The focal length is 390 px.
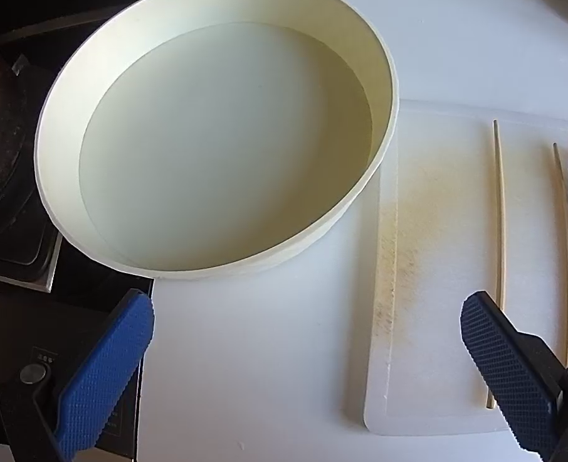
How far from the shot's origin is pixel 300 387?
0.832 ft

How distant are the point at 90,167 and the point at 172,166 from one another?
82 millimetres

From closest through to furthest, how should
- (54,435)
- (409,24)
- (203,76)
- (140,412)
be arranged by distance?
(54,435), (140,412), (203,76), (409,24)

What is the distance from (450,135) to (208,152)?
20.5cm

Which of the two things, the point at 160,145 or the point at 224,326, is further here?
the point at 160,145

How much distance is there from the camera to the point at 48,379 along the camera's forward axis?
0.224ft

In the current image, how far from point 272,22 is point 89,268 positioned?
0.952 ft

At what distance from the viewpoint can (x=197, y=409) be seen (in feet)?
0.836

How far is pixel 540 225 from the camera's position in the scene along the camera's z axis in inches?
10.38

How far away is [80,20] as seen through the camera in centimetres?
43.2

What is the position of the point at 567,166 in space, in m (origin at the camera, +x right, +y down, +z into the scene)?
(0.257, -0.051, 0.277)

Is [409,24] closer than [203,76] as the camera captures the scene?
No

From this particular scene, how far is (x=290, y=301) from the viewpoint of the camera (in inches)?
10.87

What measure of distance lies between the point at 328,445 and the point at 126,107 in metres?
0.330

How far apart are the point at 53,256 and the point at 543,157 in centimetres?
45.4

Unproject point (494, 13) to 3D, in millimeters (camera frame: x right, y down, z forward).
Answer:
(259, -262, 365)

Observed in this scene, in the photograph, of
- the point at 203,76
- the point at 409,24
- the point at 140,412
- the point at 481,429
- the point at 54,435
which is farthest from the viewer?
the point at 409,24

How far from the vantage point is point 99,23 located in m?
0.426

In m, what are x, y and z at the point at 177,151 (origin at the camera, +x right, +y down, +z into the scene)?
(-0.088, -0.064, 0.305)

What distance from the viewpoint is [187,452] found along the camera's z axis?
9.58 inches

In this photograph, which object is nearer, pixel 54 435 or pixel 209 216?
pixel 54 435

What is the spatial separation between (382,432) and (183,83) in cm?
33.3

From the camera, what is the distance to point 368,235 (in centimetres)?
28.6
